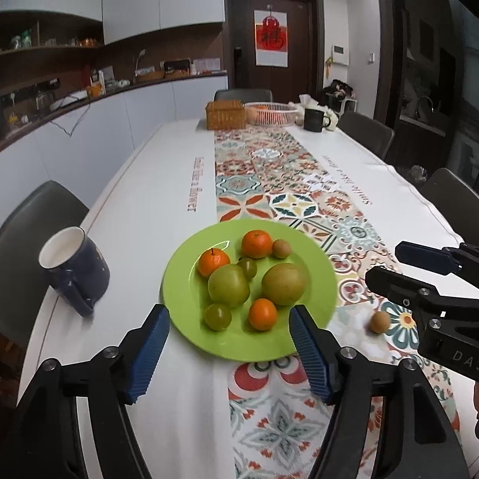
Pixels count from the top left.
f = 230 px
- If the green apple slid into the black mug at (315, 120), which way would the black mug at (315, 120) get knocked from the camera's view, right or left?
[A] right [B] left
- [A] right
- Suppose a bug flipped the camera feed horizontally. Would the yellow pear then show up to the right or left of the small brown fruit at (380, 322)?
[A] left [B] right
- [B] right
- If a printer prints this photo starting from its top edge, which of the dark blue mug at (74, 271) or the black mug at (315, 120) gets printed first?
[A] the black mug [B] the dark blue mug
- [A] the black mug
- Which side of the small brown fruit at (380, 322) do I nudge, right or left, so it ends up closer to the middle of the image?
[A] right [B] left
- [A] right
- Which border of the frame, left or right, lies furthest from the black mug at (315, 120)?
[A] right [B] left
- [B] left
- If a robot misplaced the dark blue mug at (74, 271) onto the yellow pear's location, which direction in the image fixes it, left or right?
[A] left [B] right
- [A] left
